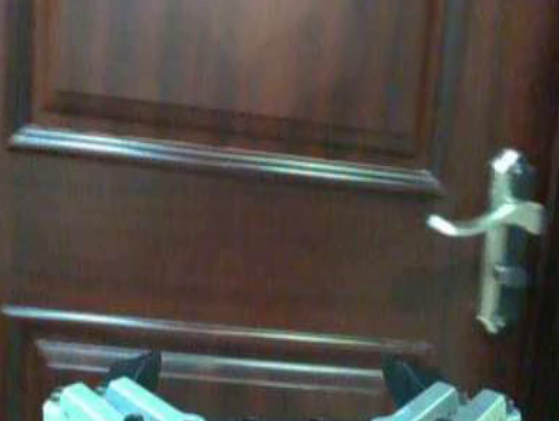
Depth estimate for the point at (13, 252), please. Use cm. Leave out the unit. 43.6
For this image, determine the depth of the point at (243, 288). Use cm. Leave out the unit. 46.8
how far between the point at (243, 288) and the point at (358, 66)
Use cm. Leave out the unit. 20.1
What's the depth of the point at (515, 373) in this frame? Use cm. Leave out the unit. 51.3
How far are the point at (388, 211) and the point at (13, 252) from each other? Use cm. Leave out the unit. 37.4
